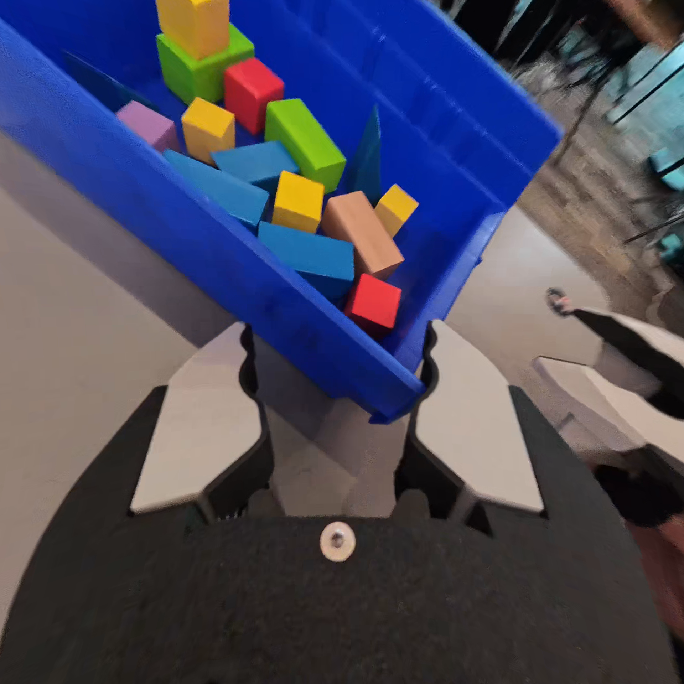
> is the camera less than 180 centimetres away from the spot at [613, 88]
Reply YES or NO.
NO.
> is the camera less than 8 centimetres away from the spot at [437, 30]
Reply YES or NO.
NO.
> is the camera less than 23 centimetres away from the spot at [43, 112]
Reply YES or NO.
YES.
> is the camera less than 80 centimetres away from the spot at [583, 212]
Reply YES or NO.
NO.
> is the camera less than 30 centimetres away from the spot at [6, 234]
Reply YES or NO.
YES.
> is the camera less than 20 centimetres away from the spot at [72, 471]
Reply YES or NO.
YES.
